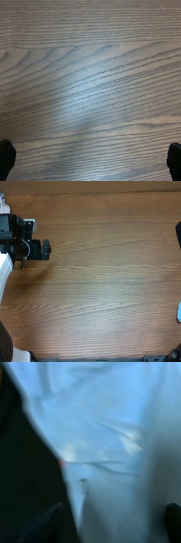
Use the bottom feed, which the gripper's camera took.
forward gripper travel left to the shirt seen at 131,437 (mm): 47
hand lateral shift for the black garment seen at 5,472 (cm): left 10
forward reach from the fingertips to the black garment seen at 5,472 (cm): 5
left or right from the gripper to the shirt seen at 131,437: right
